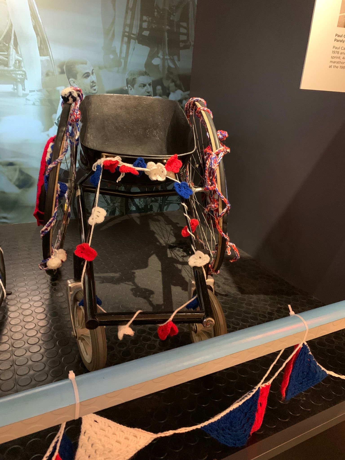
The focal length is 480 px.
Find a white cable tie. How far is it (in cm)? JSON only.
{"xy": [75, 393], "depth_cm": 84.6}
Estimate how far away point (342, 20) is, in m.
1.221
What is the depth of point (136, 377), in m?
0.884
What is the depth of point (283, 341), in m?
1.011
